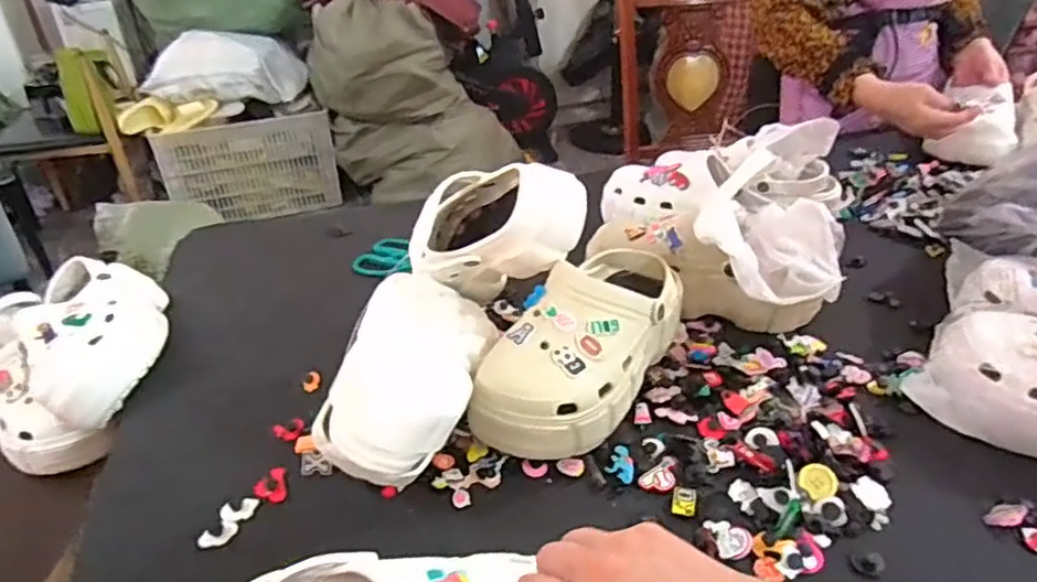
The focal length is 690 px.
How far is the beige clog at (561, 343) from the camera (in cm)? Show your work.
Opposite edges: (645, 250), (509, 454)
Physical size ≈ 22.6 cm
Size in pixels = √((645 − 509)² + (454 − 250)²) = 245 px
Distance from the camera = focal length × physical size / size in pixels = 690 × 22.6 / 245 = 63.6 cm
